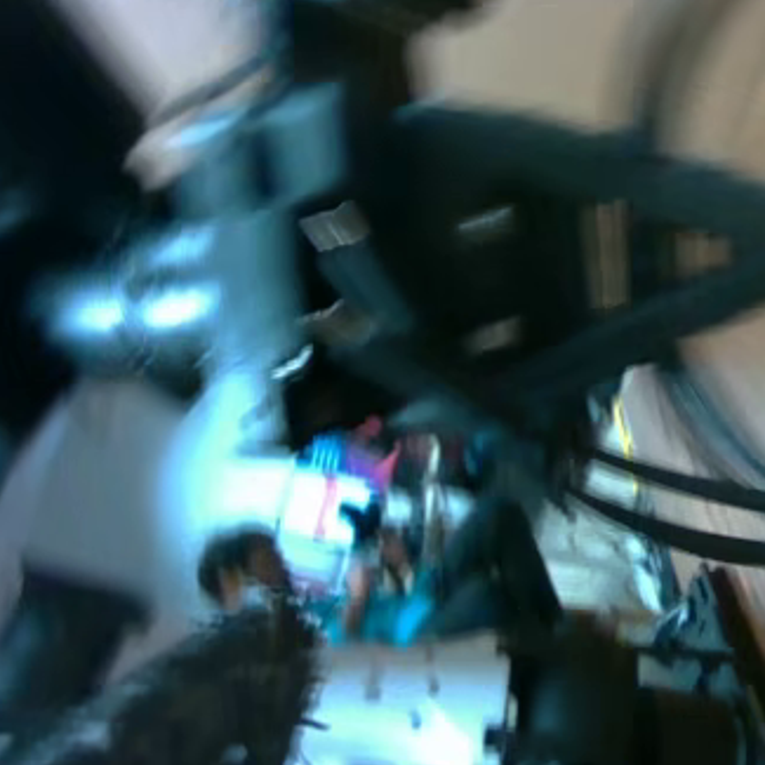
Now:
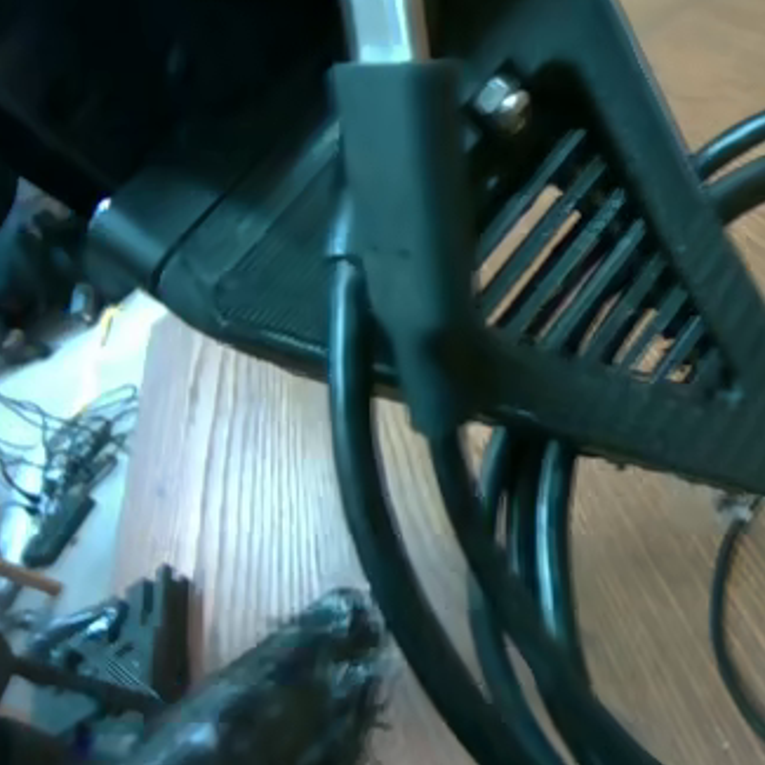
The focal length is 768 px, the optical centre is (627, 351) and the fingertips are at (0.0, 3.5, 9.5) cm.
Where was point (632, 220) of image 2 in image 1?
[617, 209]
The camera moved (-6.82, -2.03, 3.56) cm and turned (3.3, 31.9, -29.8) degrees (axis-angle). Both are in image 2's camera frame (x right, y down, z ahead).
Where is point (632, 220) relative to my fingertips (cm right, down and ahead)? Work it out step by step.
Same point in image 1: (617, 209)
Lens distortion: small
Without the rotation = (617, 209) rotated by (-3.3, -31.9, 29.8) degrees = (240, 130)
Disparity in x = 240 − 632 = -392 px
Pixels from centre = 240 − 627 = -387 px
Depth = (focal length × move right − pixels from centre × move ahead) / disparity = (768 × (-6.82) − (-387) × 3.56) / (-392) = (-5237.76 − (-1377.72)) / (-392) = -3860.04 / (-392) = 9.8 cm
Right of the camera = (x − centre x) × depth / focal length = (632 − 627) × 9.8 / 768 = 0.1 cm
Down from the camera = (y − centre y) × depth / focal length = (220 − 351) × 9.8 / 768 = -1.7 cm
Offset = (right, down, depth) − fingertips = (0.1, -1.7, 9.8) − (0.0, 3.5, 9.5) = (0.1, -5.2, 0.3) cm
Between the fingers? no
